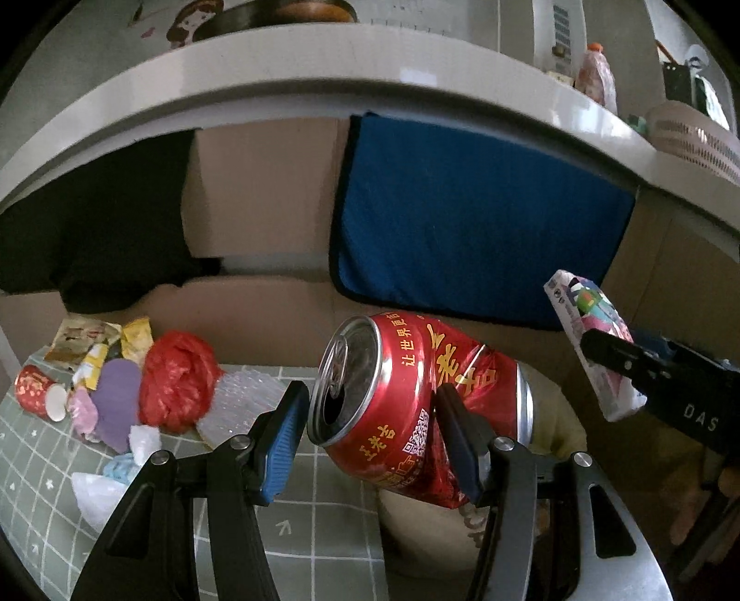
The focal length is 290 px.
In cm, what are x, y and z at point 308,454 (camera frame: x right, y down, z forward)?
(-5.7, 13.3, 23.6)

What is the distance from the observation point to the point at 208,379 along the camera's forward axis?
0.242 metres

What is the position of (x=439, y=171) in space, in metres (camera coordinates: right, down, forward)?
(0.060, -0.122, 0.221)

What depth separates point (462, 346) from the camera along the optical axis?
0.435 ft

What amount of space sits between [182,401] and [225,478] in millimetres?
219

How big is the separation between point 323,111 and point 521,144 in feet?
0.611

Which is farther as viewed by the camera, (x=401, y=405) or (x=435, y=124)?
(x=435, y=124)

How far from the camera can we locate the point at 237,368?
31.6cm

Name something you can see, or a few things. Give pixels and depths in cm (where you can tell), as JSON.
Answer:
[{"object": "crushed red drink can", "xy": [416, 407], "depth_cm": 10.0}, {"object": "blue cloth", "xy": [477, 227], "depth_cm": 25.3}, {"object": "purple scrap", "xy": [118, 398]}, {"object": "green grid mat", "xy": [301, 518], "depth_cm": 18.2}, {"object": "red paper cup", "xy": [40, 393]}, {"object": "red plastic bag", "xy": [178, 382], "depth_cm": 22.5}]

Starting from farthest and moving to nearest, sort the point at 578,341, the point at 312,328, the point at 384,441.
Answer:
1. the point at 312,328
2. the point at 578,341
3. the point at 384,441

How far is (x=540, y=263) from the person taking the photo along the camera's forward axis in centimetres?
28.3

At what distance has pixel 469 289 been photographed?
294mm

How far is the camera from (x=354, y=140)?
0.663 feet

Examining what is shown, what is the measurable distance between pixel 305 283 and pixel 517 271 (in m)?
0.231

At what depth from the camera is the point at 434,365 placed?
12.0 cm

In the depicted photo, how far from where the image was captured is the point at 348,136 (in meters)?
0.201

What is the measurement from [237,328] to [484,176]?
303mm

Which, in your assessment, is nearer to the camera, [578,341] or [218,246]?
[578,341]
